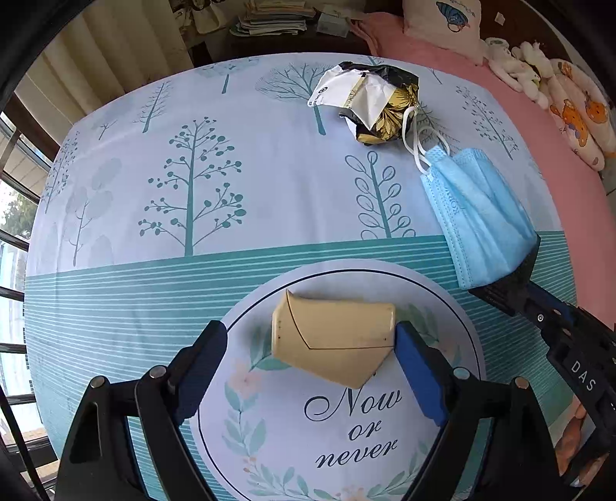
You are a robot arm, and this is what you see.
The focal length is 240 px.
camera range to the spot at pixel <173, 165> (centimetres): 15.4
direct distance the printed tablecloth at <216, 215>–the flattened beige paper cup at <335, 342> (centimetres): 10.6
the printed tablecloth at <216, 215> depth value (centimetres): 14.4
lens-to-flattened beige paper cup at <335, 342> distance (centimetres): 10.5
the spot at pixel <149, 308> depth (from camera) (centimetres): 12.8
